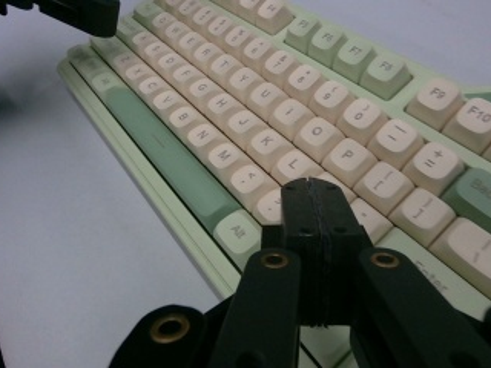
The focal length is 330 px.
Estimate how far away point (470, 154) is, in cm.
13.4
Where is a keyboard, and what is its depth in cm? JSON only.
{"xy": [240, 97], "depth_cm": 17.8}
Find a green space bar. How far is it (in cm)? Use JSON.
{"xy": [210, 203], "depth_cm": 14.5}
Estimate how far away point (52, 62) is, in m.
0.282
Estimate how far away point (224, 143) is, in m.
0.161
